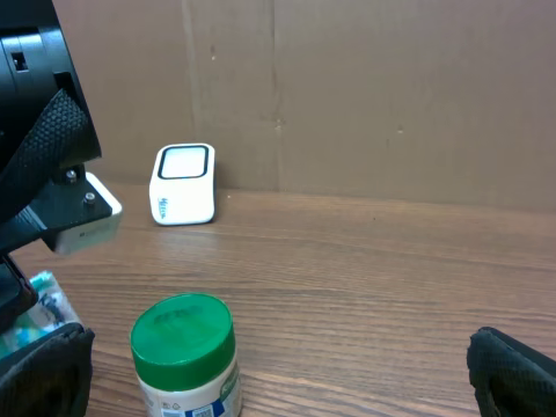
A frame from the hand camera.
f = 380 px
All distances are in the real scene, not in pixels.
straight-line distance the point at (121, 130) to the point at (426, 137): 53.2 cm
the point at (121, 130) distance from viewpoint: 69.6 cm
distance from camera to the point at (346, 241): 50.0 cm
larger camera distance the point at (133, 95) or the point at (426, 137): the point at (133, 95)
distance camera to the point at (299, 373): 31.1 cm
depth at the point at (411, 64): 52.4 cm
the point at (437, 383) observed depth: 29.6 cm
